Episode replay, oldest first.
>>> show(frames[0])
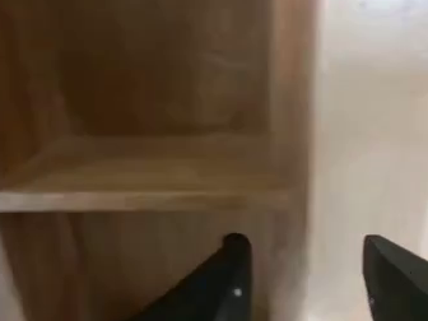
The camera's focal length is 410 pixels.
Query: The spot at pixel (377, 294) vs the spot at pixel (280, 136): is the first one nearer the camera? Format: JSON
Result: {"answer": true}
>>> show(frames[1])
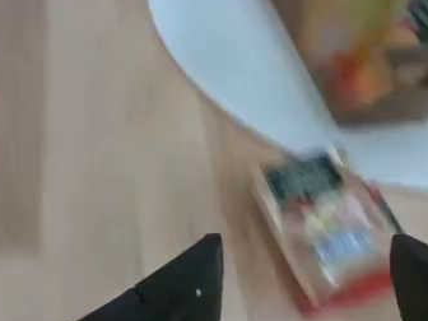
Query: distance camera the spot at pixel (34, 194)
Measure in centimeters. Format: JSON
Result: {"answer_cm": 21.6}
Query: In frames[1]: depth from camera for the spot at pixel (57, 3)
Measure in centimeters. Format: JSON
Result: {"answer_cm": 30.8}
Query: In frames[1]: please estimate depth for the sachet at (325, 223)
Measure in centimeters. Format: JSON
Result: {"answer_cm": 20.8}
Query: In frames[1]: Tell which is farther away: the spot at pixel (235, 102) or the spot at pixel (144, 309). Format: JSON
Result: {"answer": "spot at pixel (235, 102)"}
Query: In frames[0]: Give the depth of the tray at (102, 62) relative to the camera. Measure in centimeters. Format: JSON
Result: {"answer_cm": 13.0}
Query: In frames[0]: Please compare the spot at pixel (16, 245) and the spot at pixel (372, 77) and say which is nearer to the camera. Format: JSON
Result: {"answer": "spot at pixel (372, 77)"}
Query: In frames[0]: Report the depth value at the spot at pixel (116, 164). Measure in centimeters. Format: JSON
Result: {"answer_cm": 13.5}
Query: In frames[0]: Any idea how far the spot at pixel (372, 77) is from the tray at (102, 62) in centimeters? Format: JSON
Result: {"answer_cm": 8.2}
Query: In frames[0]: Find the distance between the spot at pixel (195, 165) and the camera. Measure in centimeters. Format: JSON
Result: {"answer_cm": 13.2}
